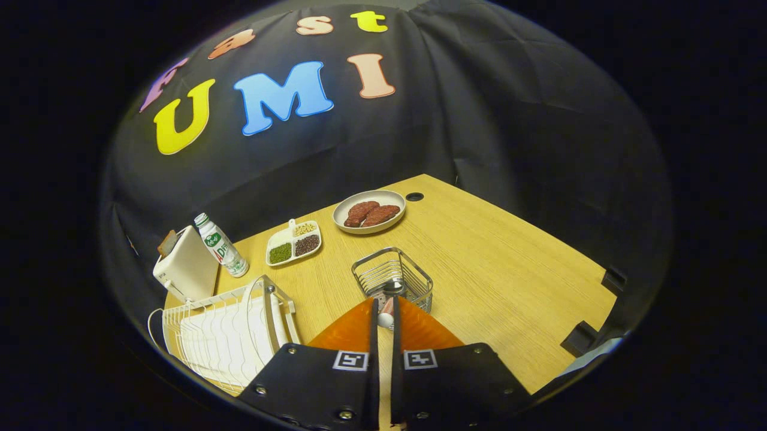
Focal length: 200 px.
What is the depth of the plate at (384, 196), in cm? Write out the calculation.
Real span: about 18.9 cm
Opposite edges: (333, 218), (405, 205)
Span in pixels = sqrt((405 - 333)^2 + (218 - 205)^2) = 73 px
Depth = focal length * real span / span in pixels = 200 * 18.9 / 73 = 51.8 cm
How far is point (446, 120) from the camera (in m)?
0.820
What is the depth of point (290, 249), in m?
0.408
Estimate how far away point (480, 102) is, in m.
0.638
